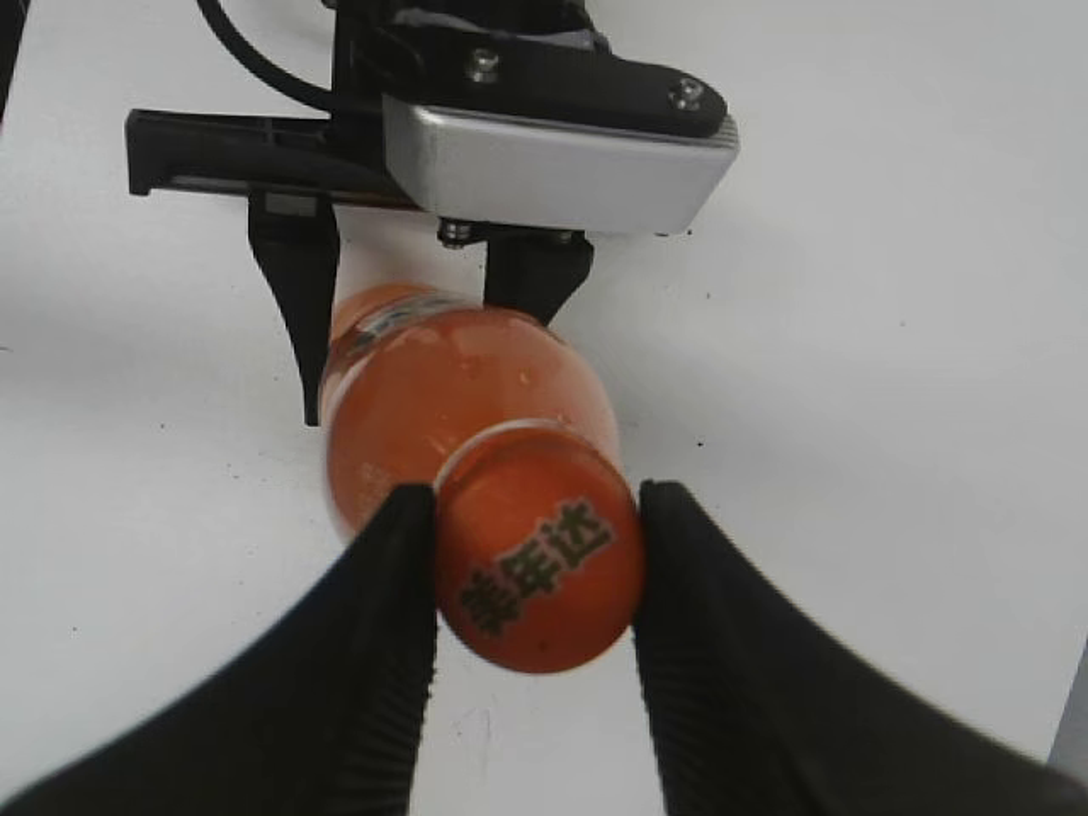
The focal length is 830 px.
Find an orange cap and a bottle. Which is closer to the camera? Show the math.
Orange cap: pixel (538, 556), depth: about 10.7 cm
Bottle: pixel (454, 395), depth: about 14.5 cm
Compare the depths: 10.7 < 14.5
Answer: orange cap
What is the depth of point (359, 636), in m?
0.080
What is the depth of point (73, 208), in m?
0.310
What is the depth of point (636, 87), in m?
0.179
